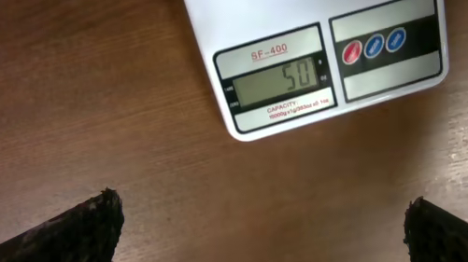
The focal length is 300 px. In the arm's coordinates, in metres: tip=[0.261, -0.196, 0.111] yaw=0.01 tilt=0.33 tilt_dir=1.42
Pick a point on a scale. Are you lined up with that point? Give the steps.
Scale: at (318, 14)
Where the gripper would land: (259, 137)
Error right in the picture ≈ 0.034 m
Error up in the picture ≈ 0.078 m
Picture right, in the arm's axes = (cos(yaw), sin(yaw)) = (cos(0.01), sin(0.01)) = (1.000, 0.010)
Picture up, in the arm's axes = (-sin(yaw), cos(yaw)) = (-0.010, 1.000)
Move = error right × picture right + error up × picture up = 0.034 × (1.000, 0.010) + 0.078 × (-0.010, 1.000) = (0.033, 0.078) m
Target = tip + move = (0.261, -0.196) + (0.033, 0.078) = (0.294, -0.118) m
Distance to move = √(0.033² + 0.078²) = 0.085 m
Lined up (within 0.02 m)? 0.085 ≥ 0.02, so no
